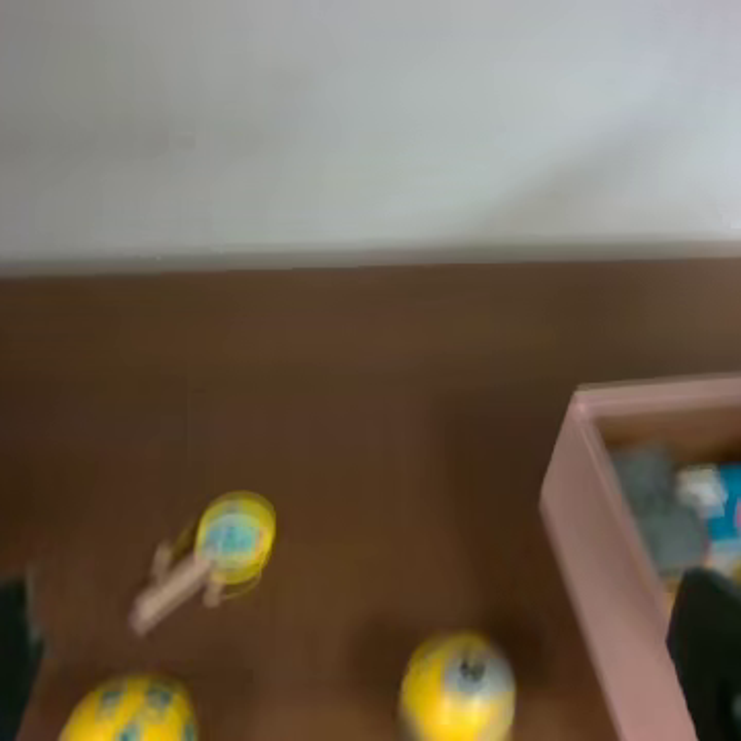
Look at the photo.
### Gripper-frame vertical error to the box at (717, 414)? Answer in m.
0.133 m down.

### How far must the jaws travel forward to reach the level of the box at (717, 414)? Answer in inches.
Approximately 11.4 in.

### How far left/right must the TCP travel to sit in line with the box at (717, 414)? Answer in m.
0.221 m to the right.

